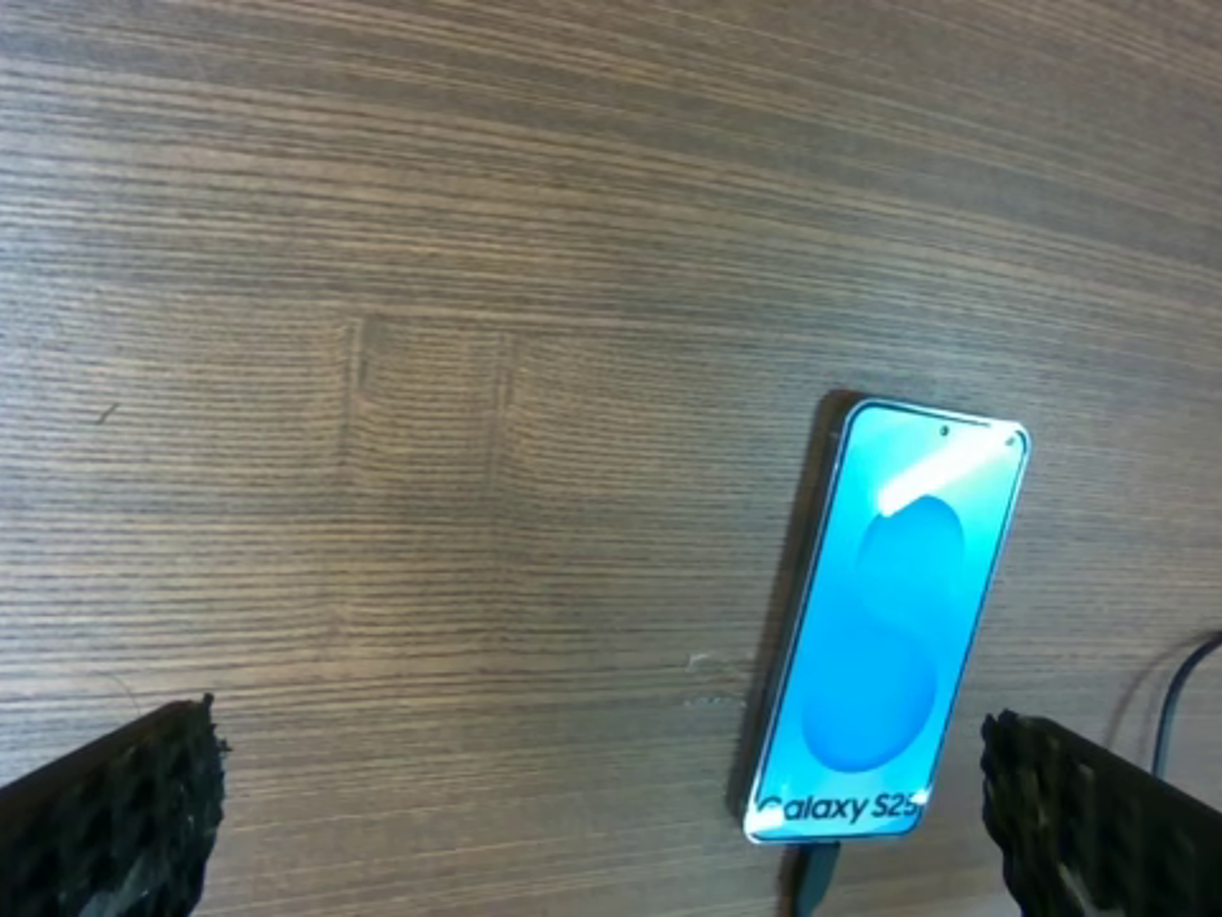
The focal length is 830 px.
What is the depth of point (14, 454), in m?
0.177
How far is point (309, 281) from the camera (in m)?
0.190
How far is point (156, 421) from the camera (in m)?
0.186
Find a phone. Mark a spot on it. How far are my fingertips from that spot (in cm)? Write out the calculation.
Where the fingertips would meet: pixel (611, 754), depth ≈ 9.5 cm
Phone: pixel (927, 467), depth ≈ 25.1 cm
Forward = object depth - fingertip depth = 25.1 - 9.5 = 15.6 cm
Right of the fingertips ≈ 9.5 cm
Down from the fingertips ≈ -3.2 cm
Straight-line distance = sqrt(forward^2 + right^2 + down^2) = sqrt(15.6^2 + 9.5^2 + (-3.2)^2) = 18.5 cm
